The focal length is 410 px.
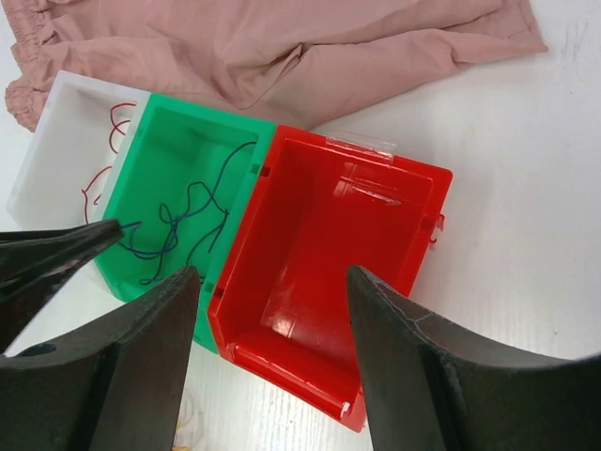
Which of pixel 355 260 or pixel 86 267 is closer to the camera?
pixel 355 260

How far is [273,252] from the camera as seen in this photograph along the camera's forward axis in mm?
320

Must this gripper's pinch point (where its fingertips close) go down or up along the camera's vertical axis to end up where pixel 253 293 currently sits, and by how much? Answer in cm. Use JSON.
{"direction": "down", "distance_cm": 3.5}

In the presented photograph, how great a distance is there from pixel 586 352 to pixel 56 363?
12.40 inches

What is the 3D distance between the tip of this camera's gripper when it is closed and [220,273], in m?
0.138

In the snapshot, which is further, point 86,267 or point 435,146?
point 86,267

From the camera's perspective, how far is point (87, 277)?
418 mm

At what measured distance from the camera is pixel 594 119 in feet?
0.963

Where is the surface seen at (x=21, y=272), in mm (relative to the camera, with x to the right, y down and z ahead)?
(-126, 21, 174)

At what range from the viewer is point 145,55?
14.45 inches

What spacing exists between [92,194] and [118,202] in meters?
0.135

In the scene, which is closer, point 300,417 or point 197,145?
point 300,417

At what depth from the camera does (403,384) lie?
86mm

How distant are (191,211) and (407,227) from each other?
0.198 m

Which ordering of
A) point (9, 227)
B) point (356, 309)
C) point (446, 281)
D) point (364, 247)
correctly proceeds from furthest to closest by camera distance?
point (9, 227) > point (364, 247) > point (446, 281) > point (356, 309)

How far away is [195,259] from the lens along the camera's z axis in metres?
0.374

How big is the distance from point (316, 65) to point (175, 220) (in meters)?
0.191

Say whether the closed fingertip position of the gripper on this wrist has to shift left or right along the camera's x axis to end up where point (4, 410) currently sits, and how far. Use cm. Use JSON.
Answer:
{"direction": "left", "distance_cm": 2.4}

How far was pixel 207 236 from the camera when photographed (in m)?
0.374

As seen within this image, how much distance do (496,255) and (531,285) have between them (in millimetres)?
30

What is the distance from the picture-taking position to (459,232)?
1.015ft

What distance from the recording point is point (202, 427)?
350 millimetres

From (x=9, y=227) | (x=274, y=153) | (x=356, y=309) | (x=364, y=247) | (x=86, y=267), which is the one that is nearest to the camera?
(x=356, y=309)

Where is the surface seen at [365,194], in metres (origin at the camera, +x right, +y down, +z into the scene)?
(0.052, -0.025, 0.332)

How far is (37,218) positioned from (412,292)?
1.177 ft

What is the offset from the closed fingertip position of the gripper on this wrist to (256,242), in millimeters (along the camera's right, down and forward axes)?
(-20, -5, 142)

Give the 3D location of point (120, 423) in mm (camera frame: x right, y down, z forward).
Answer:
(-34, 37, 74)
